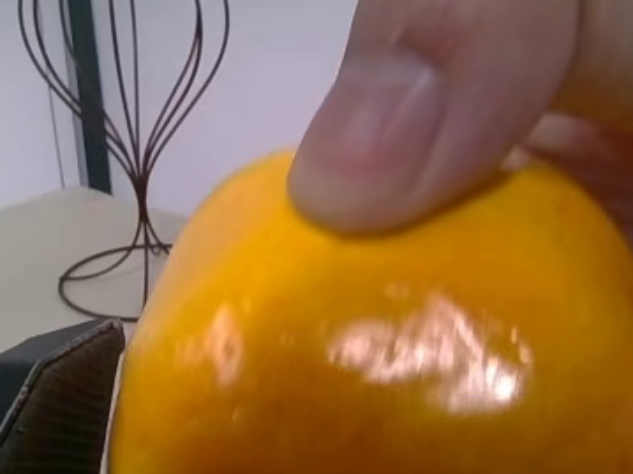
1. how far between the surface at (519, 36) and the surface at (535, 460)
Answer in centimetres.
4.0
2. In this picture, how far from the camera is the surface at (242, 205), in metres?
0.080
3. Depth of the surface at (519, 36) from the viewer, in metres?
0.071
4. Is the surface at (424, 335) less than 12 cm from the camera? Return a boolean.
true
